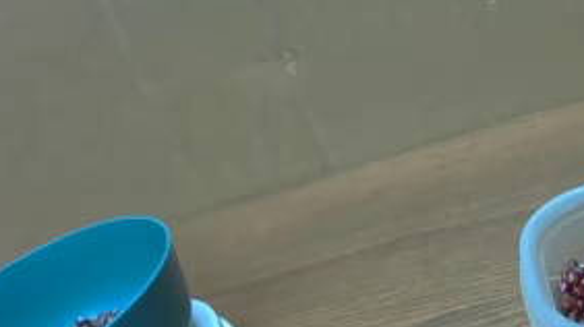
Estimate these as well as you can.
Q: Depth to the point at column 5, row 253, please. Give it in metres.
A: 0.786 m
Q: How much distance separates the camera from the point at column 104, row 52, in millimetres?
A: 665 mm
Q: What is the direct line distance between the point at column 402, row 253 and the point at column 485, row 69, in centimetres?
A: 20.8 cm
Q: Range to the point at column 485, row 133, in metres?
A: 0.596 m
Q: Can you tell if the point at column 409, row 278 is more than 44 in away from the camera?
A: No
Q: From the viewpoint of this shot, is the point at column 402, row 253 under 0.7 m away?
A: Yes
